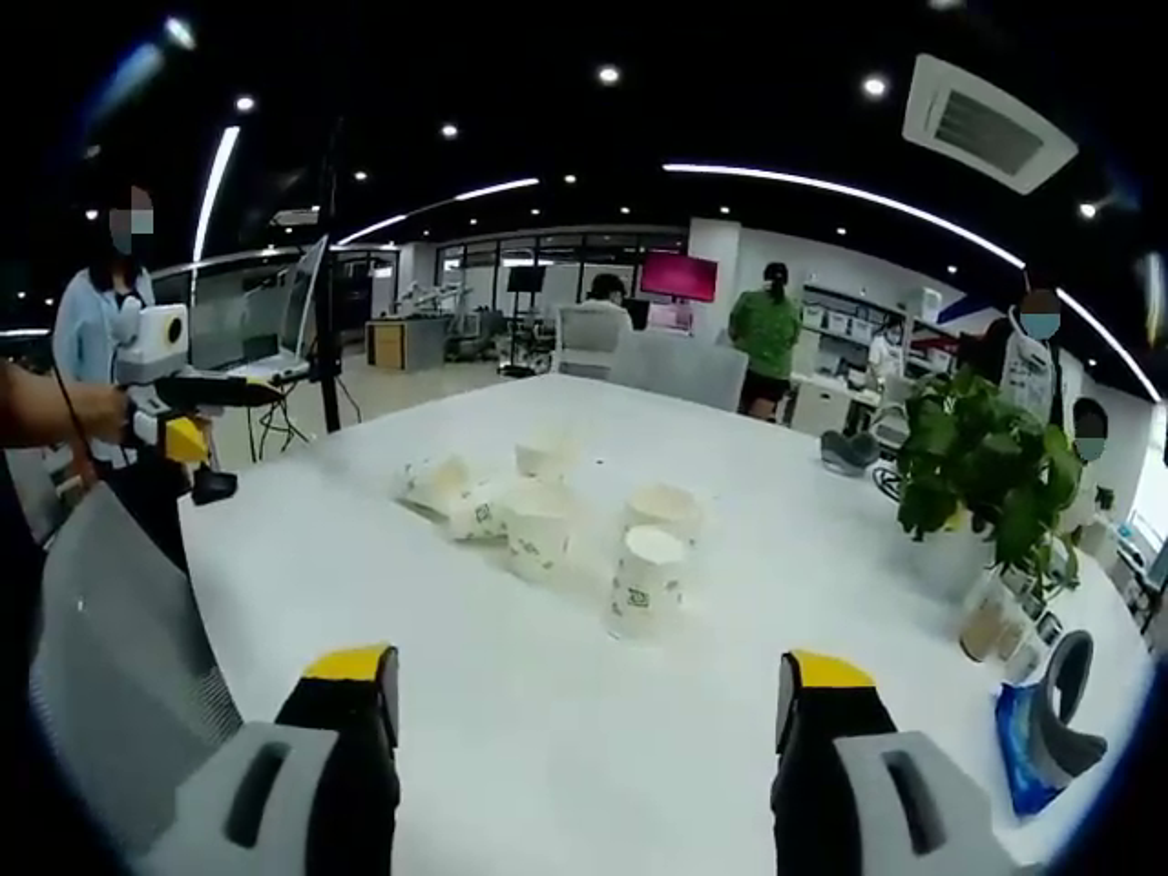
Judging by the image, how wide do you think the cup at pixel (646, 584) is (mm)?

50 millimetres

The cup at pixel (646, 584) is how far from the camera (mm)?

284 millimetres

